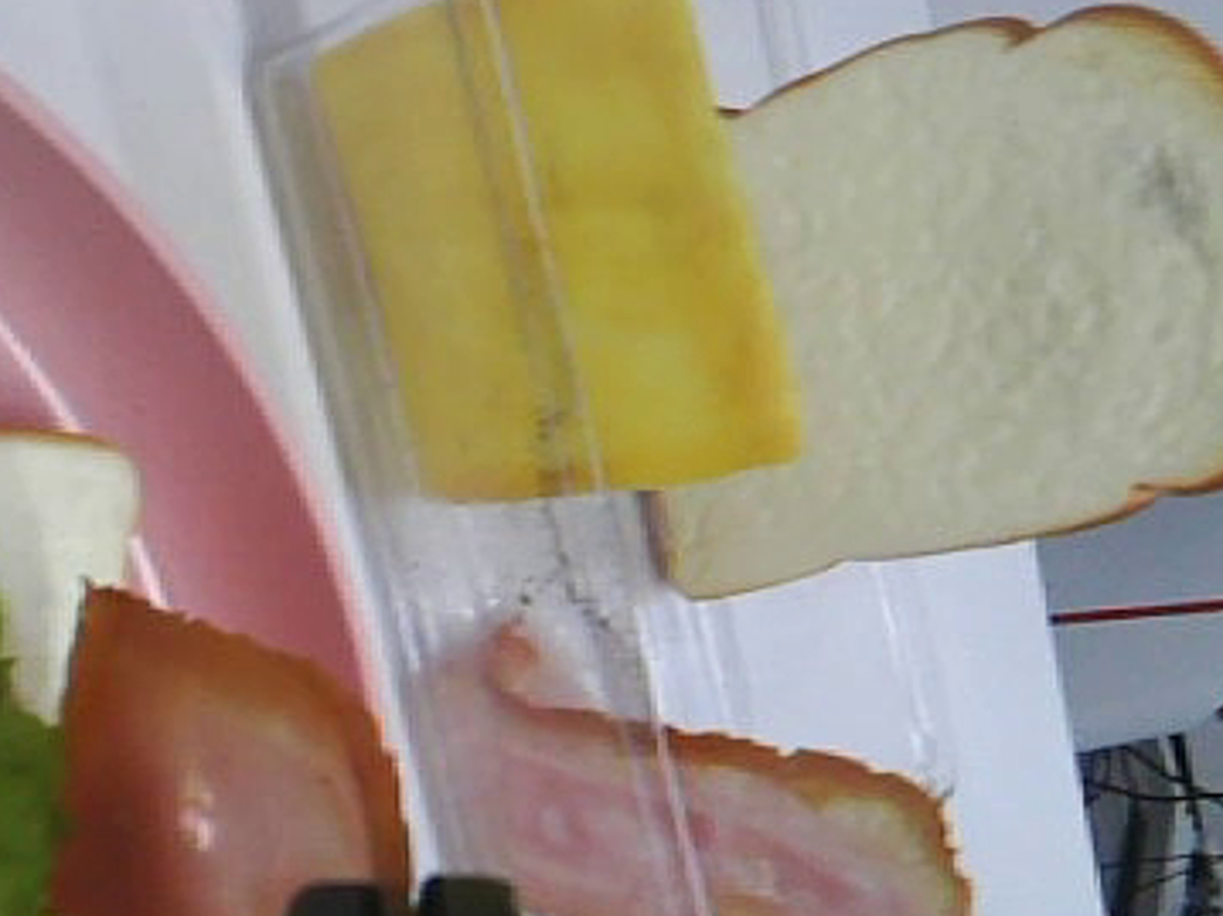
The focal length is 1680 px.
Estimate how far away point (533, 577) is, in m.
0.28
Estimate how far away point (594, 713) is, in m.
0.28
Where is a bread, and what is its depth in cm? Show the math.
Position in the image: (1030, 233)
Endpoints: (912, 38), (1007, 540)
Size in the image = sqrt((1007 - 912)**2 + (540 - 38)**2) = 511 px
Physical size ~ 10.1 cm
Depth = focal length * physical size / size in the image = 1680 * 10.1 / 511 = 33.2 cm
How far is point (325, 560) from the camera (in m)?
0.23
